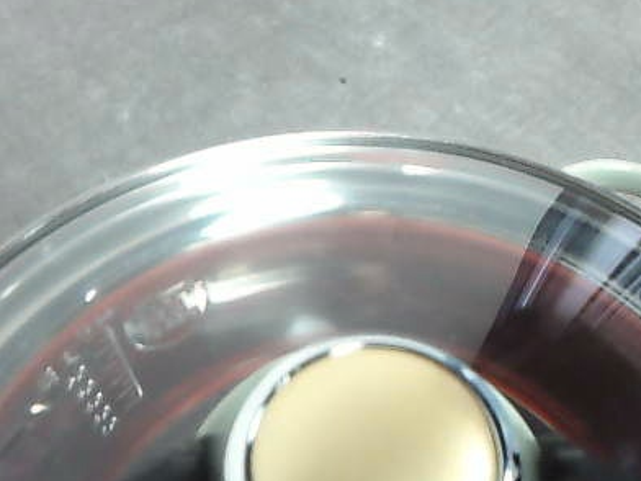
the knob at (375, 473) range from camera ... 116 millimeters
